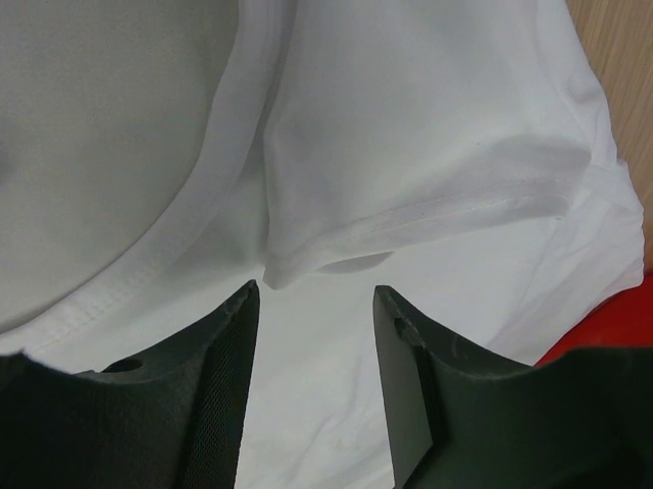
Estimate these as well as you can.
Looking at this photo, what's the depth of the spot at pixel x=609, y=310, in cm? About 49.6cm from the camera.
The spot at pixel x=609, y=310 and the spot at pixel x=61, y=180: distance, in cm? Estimated: 58.4cm.
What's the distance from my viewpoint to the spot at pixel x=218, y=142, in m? Close to 0.123m.
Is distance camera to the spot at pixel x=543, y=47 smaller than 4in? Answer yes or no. No
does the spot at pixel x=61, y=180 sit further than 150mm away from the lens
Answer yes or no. No
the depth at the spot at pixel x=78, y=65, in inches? I'd estimate 3.7in.
